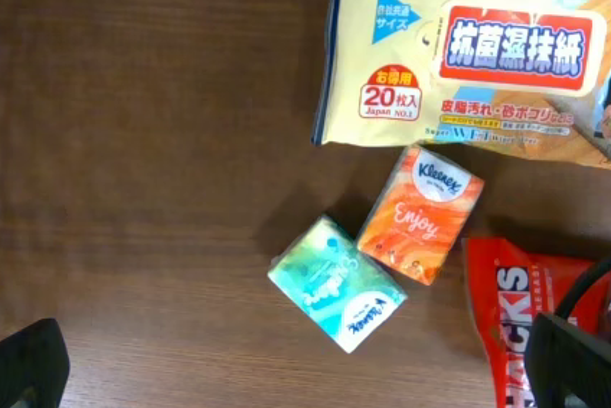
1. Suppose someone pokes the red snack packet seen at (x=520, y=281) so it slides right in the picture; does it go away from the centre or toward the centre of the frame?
away from the centre
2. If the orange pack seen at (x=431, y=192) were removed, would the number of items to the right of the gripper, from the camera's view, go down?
yes
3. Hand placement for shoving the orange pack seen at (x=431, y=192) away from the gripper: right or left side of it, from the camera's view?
left
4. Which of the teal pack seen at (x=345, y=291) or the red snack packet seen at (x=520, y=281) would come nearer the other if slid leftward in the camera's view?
the red snack packet
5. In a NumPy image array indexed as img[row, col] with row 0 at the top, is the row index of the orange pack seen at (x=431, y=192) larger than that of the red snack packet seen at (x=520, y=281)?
no
